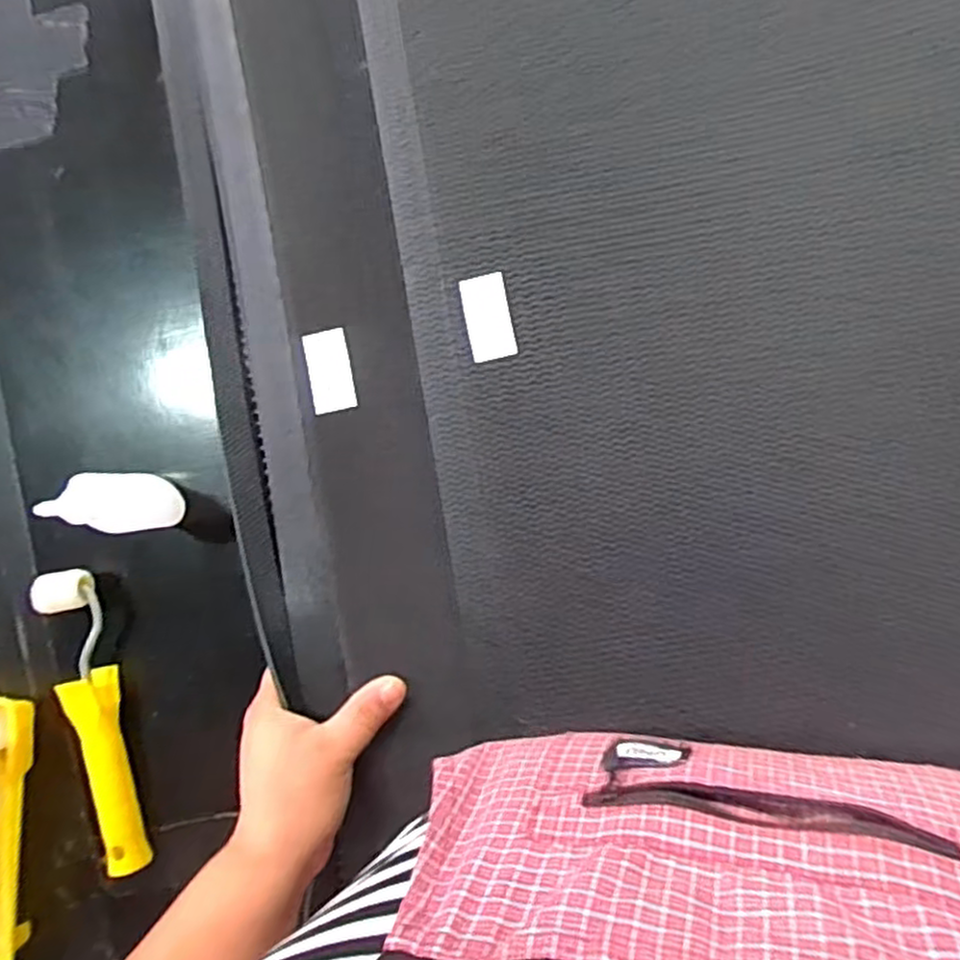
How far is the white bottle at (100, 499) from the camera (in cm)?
45.9
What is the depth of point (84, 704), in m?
0.492
